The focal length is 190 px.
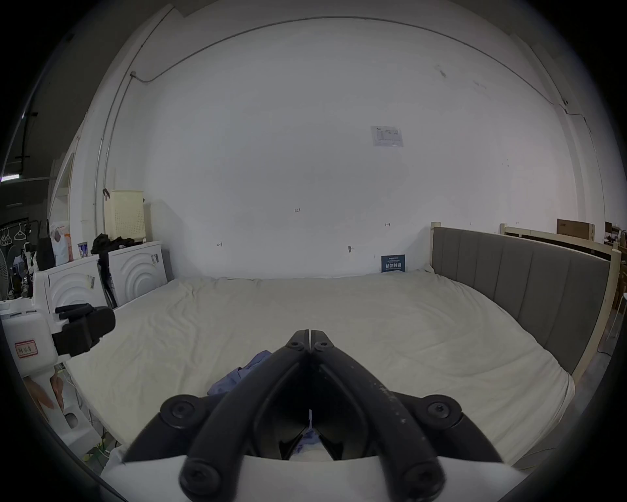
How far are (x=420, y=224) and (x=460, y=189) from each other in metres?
0.48

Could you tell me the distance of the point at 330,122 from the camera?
110.0 cm

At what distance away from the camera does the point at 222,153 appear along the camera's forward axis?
1204mm

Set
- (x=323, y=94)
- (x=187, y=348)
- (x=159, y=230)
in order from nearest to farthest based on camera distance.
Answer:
(x=187, y=348)
(x=323, y=94)
(x=159, y=230)

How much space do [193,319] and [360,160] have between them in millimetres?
1323

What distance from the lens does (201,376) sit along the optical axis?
0.37 m

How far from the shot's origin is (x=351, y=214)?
120.4 cm

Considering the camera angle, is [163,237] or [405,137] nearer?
[405,137]

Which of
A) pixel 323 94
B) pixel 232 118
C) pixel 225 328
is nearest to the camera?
pixel 225 328

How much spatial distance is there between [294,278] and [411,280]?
0.74 m

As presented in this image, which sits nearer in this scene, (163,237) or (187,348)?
(187,348)

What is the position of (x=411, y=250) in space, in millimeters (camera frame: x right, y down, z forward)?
(697, -5, 1199)

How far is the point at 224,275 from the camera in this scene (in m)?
1.36

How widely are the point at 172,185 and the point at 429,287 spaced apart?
2082mm

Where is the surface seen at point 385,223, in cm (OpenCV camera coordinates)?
(48.7, -19.3, 119.0)

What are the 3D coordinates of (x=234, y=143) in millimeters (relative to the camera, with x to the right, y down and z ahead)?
(-607, -825, 1183)

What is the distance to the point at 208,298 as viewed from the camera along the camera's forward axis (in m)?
0.89

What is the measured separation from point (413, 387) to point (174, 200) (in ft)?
6.35

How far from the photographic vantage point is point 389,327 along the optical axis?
57.2 centimetres

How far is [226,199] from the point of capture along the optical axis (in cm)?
126.5

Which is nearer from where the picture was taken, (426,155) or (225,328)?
(225,328)

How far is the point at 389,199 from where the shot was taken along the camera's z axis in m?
1.16

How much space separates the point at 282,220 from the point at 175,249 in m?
1.06
